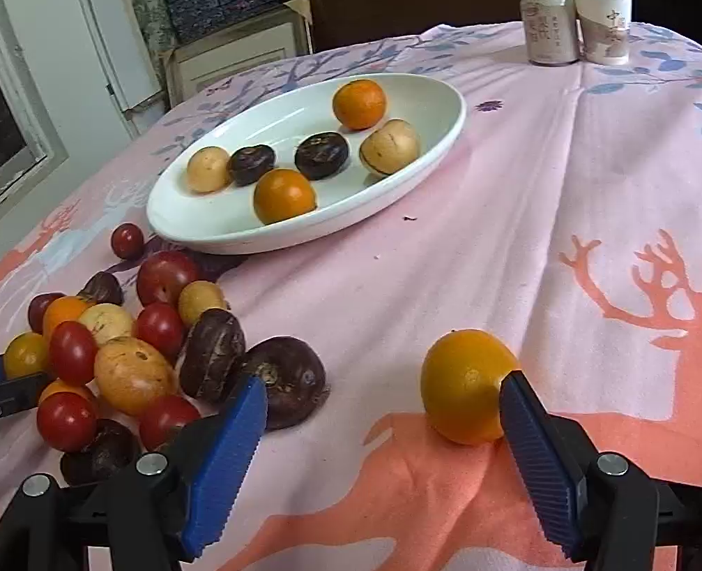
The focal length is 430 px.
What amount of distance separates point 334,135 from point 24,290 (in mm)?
348

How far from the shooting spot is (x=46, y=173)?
1158 mm

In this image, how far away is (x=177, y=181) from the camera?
0.350m

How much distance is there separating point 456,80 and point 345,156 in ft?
0.688

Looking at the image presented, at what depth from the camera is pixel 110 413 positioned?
190mm

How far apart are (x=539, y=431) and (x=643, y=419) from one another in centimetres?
7.1

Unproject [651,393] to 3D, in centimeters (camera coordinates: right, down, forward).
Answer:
(10.8, 4.1, 12.5)

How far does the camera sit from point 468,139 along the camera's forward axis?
1.008 feet

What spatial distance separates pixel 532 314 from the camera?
171mm

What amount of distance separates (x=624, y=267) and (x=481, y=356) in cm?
9.6

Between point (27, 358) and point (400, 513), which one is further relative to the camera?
point (27, 358)

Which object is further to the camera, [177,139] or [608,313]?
[177,139]

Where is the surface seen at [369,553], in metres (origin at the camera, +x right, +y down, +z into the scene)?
(0.004, 0.085, 0.118)

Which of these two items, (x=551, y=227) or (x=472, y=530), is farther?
(x=551, y=227)

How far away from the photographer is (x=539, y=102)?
328 mm

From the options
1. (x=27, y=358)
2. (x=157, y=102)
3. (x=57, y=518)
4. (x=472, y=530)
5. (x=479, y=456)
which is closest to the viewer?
(x=57, y=518)

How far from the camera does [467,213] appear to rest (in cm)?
23.8

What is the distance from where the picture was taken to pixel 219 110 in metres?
0.605

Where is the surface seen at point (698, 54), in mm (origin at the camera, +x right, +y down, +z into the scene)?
(400, -268, 321)

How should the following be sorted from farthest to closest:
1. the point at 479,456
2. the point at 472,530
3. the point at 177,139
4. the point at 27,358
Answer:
the point at 177,139 > the point at 27,358 > the point at 479,456 > the point at 472,530

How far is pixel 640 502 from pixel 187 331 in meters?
0.218

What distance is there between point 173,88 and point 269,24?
1.645ft

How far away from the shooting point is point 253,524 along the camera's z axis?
0.449 ft
